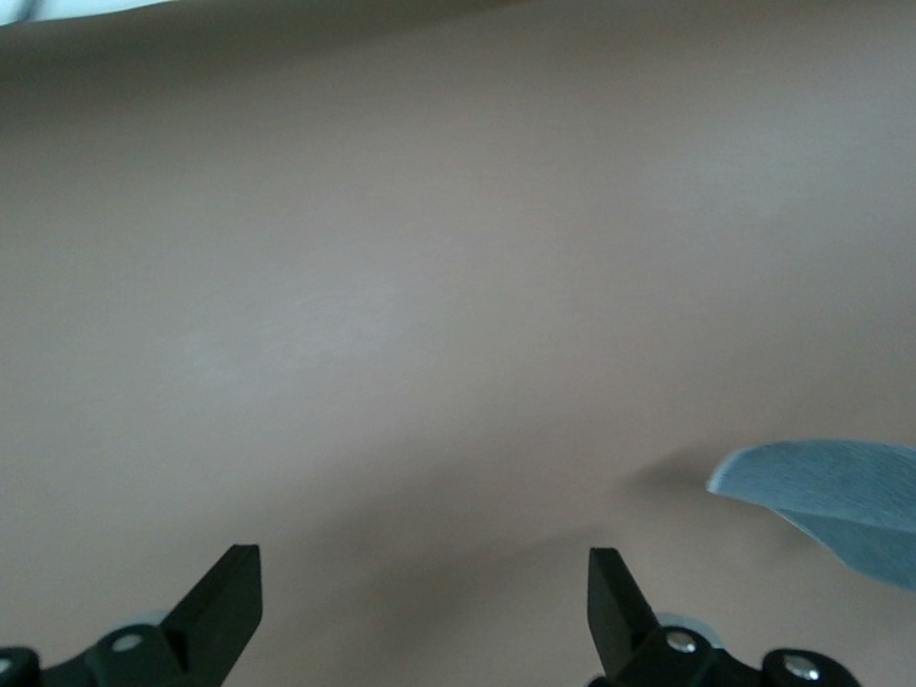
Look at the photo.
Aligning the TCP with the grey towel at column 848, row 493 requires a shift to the right.
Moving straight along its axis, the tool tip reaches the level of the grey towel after twenty centimetres.
